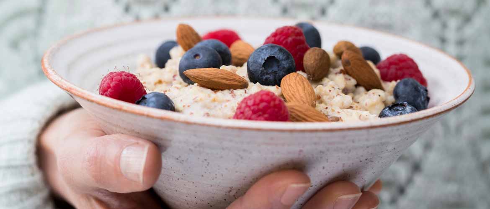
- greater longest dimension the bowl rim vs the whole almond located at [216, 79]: the bowl rim
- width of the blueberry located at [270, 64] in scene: 17 millimeters
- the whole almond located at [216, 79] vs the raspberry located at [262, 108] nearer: the raspberry
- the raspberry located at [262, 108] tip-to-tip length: 16 millimeters
